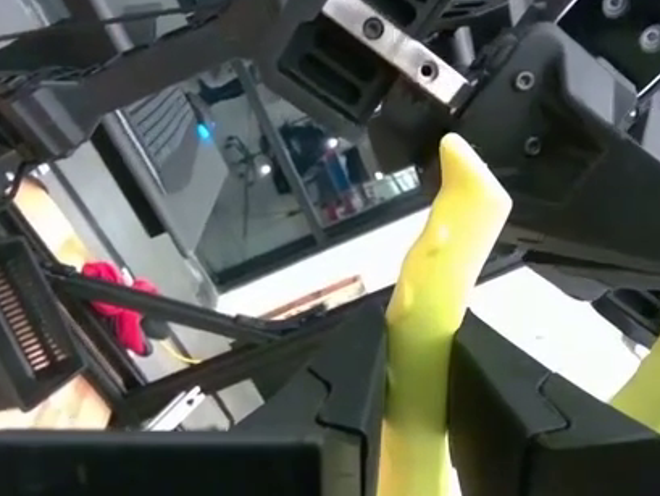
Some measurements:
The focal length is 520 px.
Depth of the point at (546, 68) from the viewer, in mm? The camera is 141 millimetres from the point at (546, 68).
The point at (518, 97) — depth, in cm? Roughly 14.4 centimetres.
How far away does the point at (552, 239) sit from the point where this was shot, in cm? 12.4 centimetres or so.
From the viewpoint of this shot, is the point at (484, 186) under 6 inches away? Yes.
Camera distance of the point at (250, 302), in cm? Around 358.5 centimetres.
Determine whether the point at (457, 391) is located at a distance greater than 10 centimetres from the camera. No.
